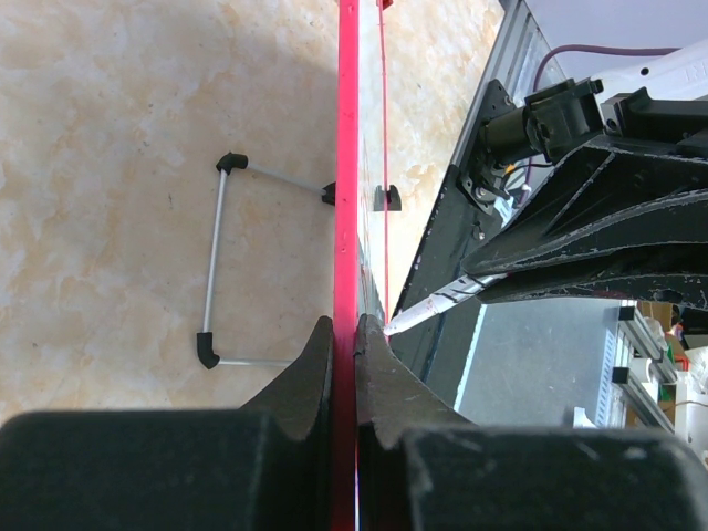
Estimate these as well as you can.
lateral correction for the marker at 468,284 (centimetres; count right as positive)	5.6
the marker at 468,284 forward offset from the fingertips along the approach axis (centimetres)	5.5
